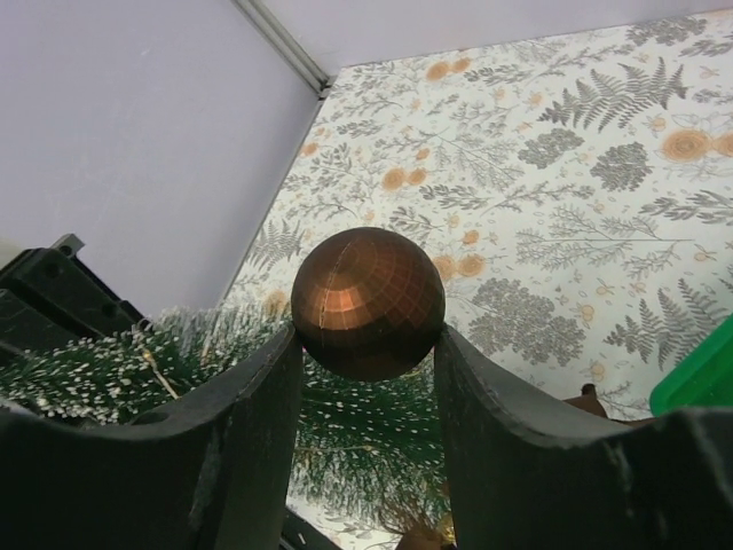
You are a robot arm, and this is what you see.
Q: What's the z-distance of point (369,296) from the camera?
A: 0.123 metres.
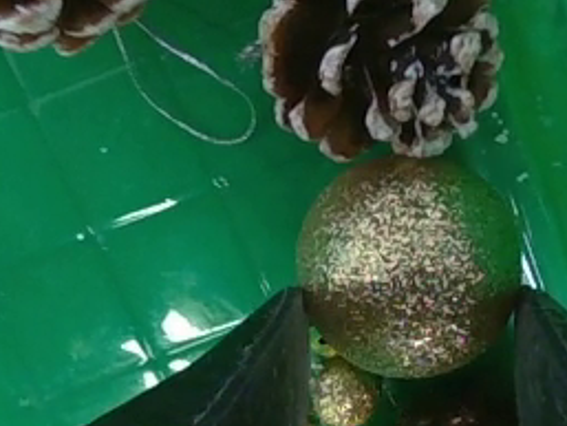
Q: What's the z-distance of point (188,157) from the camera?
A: 0.166 metres.
